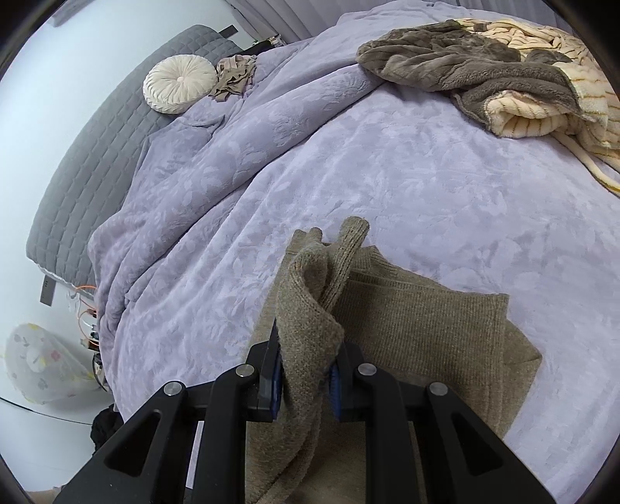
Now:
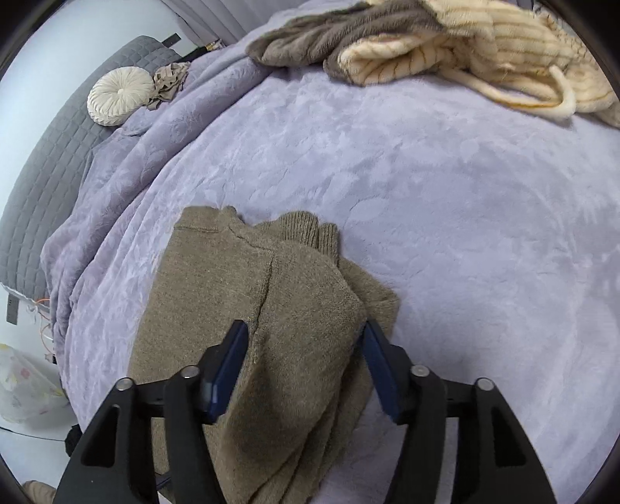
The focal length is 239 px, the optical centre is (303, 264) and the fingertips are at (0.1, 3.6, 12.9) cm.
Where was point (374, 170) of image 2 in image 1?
[533, 245]
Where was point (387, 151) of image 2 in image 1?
[541, 228]
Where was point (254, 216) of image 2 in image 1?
[421, 262]
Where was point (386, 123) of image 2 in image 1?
[538, 197]
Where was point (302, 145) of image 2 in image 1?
[460, 194]
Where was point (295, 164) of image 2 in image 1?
[457, 215]
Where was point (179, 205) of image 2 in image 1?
[308, 226]
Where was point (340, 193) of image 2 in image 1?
[507, 261]
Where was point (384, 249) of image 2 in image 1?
[536, 316]
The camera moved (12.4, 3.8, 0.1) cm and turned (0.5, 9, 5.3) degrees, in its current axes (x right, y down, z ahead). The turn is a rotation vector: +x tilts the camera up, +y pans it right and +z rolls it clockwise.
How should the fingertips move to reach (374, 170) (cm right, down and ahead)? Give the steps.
Same point in image 1: (533, 245)
Lens distortion: too large to triangulate
Depth ≈ 16.6 cm
Right of the camera ≈ 5.4 cm
Down from the camera ≈ -7.2 cm
Offset = (right, down, depth) - fingertips = (5.4, -7.2, 16.6) - (0.1, 3.6, 12.9) = (5.3, -10.8, 3.7) cm
Would closing now pinch that exact spot? no
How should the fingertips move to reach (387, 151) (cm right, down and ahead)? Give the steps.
Same point in image 1: (541, 228)
Lens distortion: too large to triangulate
Depth ≈ 16.4 cm
Right of the camera ≈ 6.6 cm
Down from the camera ≈ -8.9 cm
Offset = (right, down, depth) - fingertips = (6.6, -8.9, 16.4) - (0.1, 3.6, 12.9) = (6.5, -12.5, 3.5) cm
Would closing now pinch that exact spot? no
